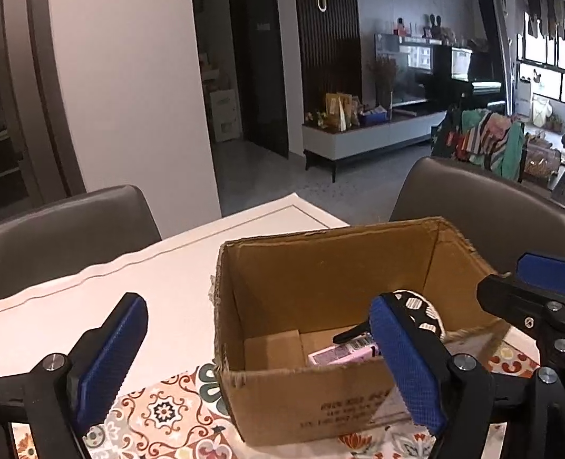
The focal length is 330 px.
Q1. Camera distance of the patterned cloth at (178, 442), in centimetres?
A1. 26.6

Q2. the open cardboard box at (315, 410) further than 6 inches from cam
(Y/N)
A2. Y

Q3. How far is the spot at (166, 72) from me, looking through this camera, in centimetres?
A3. 114.8

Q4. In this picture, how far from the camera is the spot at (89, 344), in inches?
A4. 3.1

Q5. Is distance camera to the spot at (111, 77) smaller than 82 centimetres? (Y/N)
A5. N

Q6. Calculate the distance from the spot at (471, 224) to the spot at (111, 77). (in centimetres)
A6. 126.5

